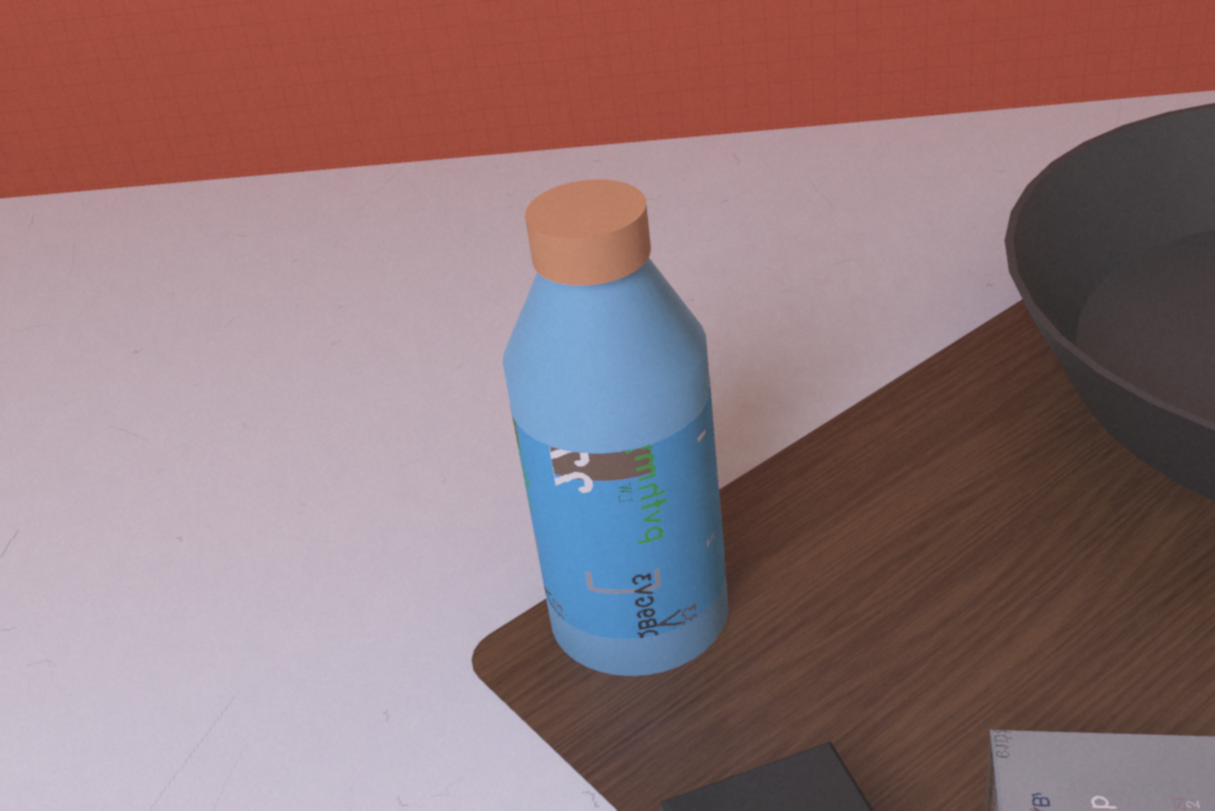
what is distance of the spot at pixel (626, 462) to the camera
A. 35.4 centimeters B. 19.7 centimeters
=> A
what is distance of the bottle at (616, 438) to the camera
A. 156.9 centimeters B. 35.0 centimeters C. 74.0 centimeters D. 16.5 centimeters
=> B
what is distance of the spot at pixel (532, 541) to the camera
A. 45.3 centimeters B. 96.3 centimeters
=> A
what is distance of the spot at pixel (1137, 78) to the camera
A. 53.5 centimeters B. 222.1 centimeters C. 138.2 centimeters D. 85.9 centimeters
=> D
